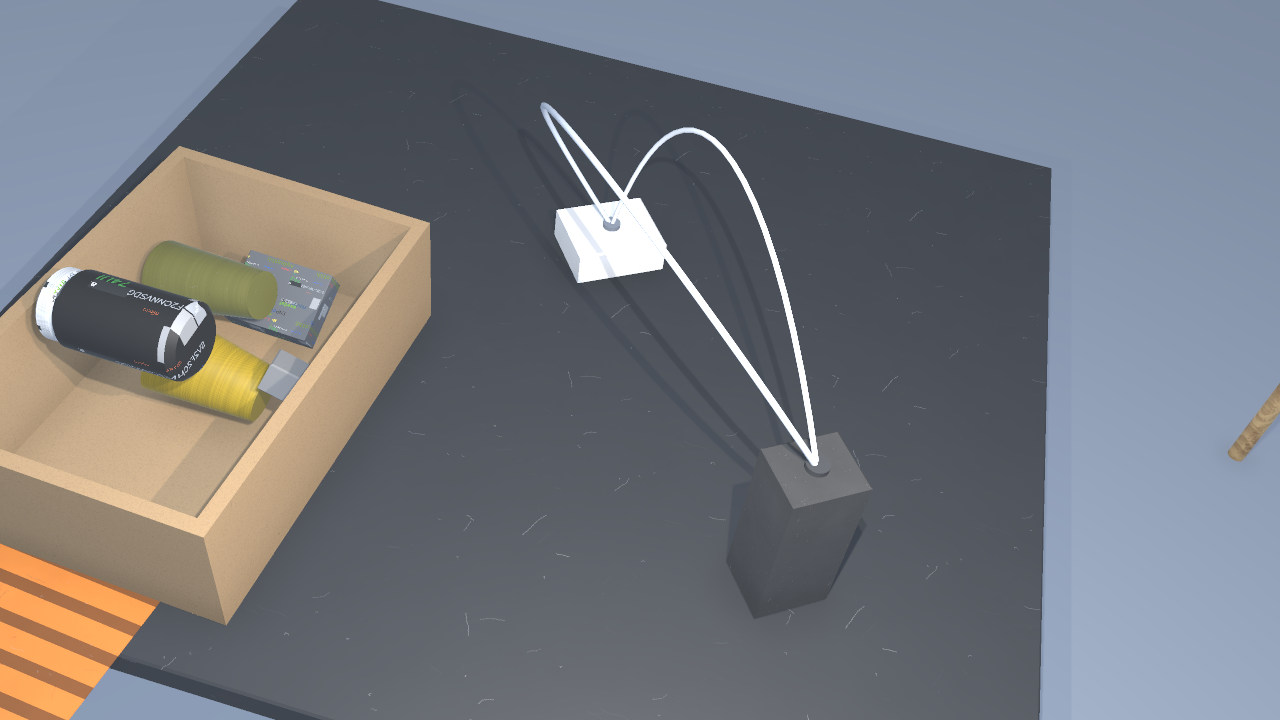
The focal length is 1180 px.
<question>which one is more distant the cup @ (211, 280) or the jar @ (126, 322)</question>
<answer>the cup</answer>
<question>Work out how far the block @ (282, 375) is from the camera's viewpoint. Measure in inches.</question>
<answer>39.1 in</answer>
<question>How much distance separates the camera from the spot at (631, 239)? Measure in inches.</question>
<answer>48.9 in</answer>
